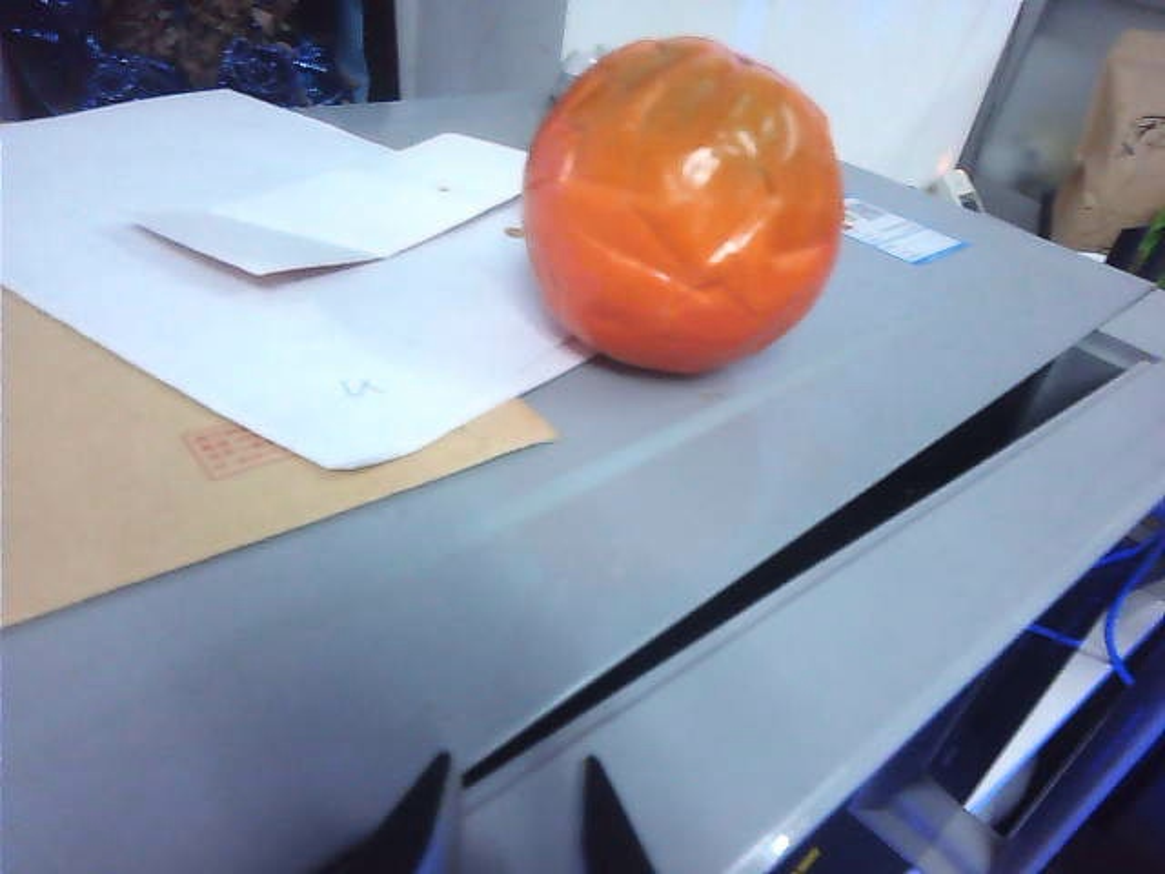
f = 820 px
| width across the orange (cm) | 7 |
